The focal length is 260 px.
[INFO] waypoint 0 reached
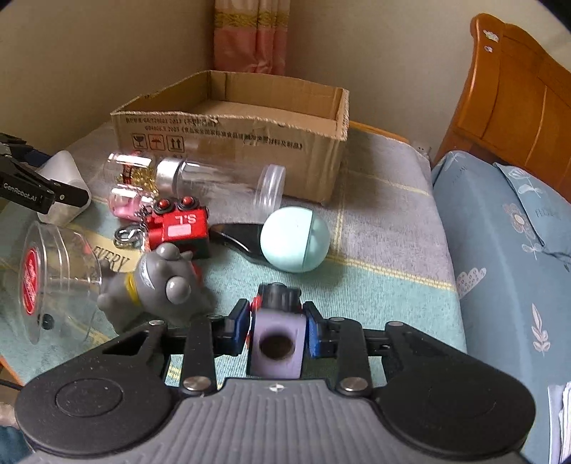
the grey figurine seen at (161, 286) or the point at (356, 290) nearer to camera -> The grey figurine seen at (161, 286).
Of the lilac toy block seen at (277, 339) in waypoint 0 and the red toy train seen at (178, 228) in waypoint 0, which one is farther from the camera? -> The red toy train.
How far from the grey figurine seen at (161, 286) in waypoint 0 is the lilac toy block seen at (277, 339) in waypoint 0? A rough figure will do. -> 79 mm.
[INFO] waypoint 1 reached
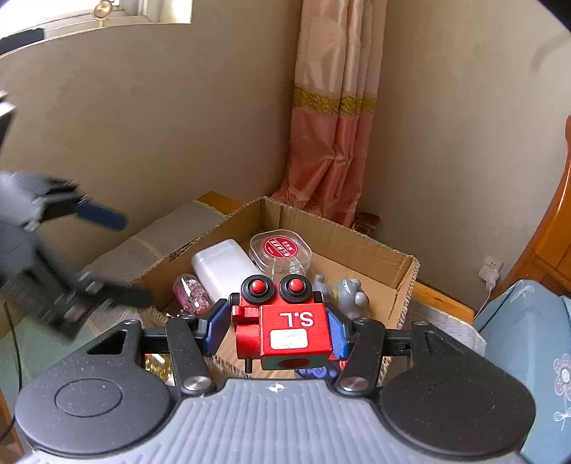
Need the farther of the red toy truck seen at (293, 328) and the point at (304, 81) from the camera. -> The point at (304, 81).
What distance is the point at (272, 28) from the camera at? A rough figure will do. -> 497 mm.
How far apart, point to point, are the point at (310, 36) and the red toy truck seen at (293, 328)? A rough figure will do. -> 693 mm.
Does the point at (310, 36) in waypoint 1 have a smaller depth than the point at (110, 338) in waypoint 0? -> No.
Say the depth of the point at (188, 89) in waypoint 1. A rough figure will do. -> 434 mm.
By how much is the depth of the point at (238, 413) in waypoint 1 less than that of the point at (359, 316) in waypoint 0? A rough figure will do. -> 141 mm.
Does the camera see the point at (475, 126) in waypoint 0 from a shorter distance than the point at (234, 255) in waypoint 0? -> No.
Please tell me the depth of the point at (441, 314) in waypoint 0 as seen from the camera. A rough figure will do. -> 192 mm.
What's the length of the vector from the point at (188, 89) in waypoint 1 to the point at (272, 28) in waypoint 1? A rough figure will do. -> 293 mm.
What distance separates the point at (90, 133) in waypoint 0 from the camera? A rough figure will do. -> 344 mm.
